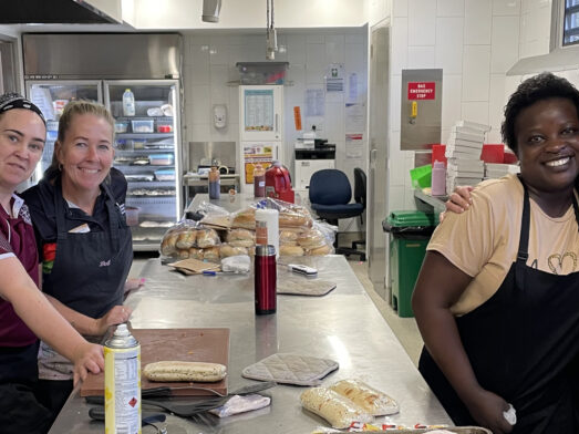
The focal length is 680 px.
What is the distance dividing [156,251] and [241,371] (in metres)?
6.43

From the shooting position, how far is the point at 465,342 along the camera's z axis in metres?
1.94

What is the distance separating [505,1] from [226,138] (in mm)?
4066

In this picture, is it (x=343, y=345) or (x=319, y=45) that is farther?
(x=319, y=45)

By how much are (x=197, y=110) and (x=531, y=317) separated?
7172 mm

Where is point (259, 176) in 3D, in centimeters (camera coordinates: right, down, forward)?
(-24, -32, 536)

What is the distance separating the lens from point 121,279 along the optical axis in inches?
99.6

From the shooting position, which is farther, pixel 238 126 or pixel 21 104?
pixel 238 126

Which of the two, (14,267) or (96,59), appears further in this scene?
(96,59)

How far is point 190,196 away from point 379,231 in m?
2.74

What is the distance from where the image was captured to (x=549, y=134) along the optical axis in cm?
184

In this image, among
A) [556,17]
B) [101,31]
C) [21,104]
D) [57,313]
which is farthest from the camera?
[101,31]

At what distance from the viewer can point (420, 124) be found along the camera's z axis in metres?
5.86

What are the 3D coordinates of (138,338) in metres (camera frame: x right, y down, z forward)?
(-0.45, 0.36, 2.05)

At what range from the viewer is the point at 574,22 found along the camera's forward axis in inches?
188

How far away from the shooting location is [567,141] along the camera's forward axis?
1836 mm

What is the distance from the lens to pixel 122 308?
2.27 meters

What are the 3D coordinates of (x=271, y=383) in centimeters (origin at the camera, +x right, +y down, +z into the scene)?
(-5, 43, 176)

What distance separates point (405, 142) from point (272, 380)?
14.4ft

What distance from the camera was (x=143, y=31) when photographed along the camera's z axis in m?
7.70

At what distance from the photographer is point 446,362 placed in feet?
6.19

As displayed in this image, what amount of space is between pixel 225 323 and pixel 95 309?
49cm

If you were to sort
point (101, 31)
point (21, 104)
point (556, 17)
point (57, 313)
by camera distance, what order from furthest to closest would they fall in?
point (101, 31), point (556, 17), point (21, 104), point (57, 313)
